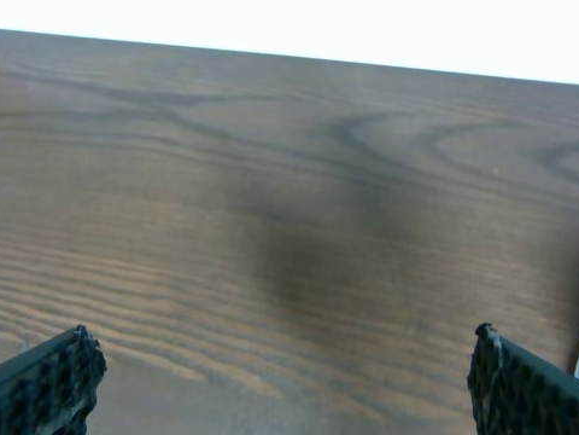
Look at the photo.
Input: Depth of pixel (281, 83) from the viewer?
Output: The picture puts pixel (281, 83) at a depth of 426 mm.
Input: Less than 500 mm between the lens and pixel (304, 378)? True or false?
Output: true
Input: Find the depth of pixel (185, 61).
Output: From where the picture was taken, pixel (185, 61) is about 450 mm away.
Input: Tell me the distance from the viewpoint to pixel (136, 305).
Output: From the look of it, pixel (136, 305) is 322 mm from the camera.
